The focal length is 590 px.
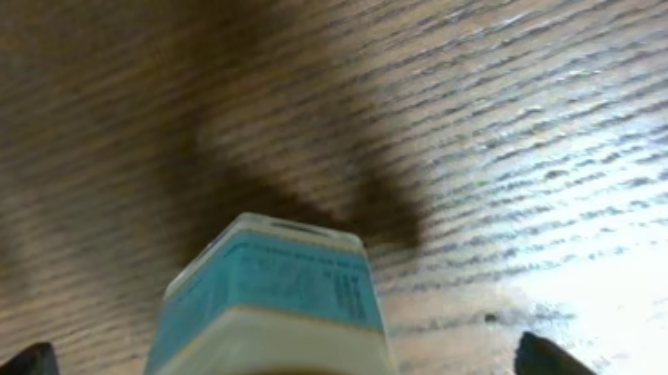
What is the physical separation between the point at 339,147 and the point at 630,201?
5.7 centimetres

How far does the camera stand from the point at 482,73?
0.341 ft

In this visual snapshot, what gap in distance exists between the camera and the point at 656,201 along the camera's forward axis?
0.389 ft

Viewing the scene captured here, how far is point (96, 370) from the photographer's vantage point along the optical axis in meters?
0.124

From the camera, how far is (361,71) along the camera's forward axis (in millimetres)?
101

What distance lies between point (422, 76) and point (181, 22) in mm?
42

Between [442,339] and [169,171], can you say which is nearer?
[169,171]

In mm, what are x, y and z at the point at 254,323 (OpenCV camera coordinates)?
(-11, 19, 82)

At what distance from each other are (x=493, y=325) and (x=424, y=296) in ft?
0.055

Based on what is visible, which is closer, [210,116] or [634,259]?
[210,116]

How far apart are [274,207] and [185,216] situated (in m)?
0.017

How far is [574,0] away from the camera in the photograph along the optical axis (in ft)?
0.329

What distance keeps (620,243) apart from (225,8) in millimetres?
88

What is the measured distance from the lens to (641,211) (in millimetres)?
119

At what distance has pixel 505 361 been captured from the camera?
13.3 centimetres

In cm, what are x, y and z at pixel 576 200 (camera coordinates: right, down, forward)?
(4.5, 0.2, 11.7)

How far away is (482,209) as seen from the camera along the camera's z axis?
0.116 m

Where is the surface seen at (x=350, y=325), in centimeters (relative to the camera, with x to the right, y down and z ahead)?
(0.2, 2.0, 8.7)

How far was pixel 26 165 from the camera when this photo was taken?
10.2 cm

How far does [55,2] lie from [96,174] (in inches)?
1.23

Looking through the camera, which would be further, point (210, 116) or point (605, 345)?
point (605, 345)
